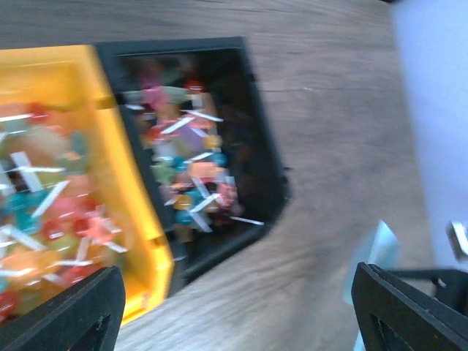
The black bin seen at (256, 166) length (millimetres)? Just the number.
=> 177
Distance of the yellow bin seen at (62, 77) from the lens (millimetres)? Just the number.
=> 174
